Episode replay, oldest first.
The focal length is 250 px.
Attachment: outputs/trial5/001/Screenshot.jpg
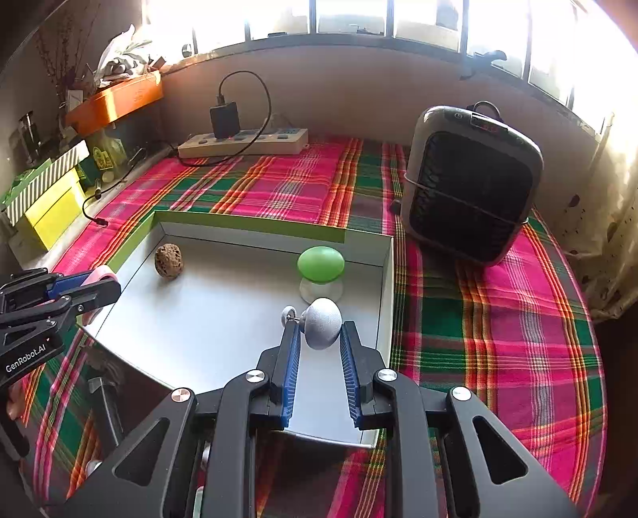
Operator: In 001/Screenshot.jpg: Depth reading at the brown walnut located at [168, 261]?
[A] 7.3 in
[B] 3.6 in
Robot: [A]
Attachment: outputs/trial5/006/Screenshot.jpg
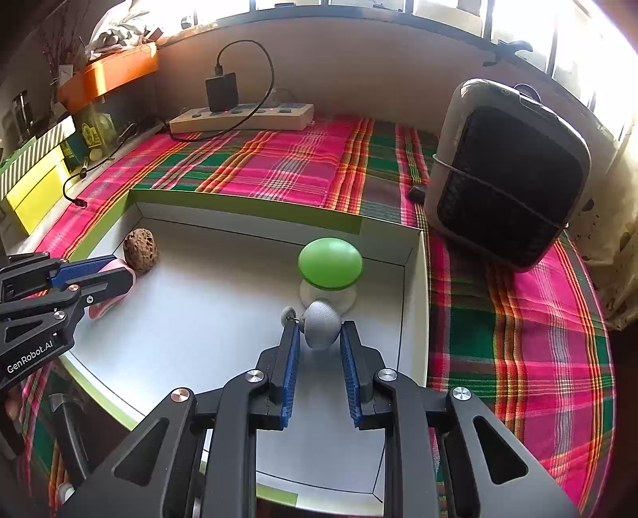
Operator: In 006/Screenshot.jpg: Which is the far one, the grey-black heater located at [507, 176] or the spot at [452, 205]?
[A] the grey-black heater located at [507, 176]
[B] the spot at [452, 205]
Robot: [B]
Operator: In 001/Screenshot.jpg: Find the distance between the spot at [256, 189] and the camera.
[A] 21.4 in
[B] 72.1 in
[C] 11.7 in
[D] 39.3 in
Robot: [C]
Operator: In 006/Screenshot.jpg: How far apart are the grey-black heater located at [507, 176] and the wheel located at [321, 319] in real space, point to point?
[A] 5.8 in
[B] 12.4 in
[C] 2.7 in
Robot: [A]
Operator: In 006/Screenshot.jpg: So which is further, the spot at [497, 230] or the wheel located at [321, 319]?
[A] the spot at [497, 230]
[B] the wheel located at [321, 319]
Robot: [A]
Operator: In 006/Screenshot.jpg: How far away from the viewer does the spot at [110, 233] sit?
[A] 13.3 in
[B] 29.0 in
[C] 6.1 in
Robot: [C]
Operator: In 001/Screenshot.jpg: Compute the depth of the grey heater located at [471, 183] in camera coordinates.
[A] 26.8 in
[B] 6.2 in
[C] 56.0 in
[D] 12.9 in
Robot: [B]
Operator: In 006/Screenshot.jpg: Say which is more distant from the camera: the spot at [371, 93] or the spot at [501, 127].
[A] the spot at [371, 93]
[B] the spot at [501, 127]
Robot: [A]
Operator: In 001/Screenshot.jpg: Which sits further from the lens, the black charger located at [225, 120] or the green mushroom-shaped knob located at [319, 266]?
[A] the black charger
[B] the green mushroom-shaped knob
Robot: [A]
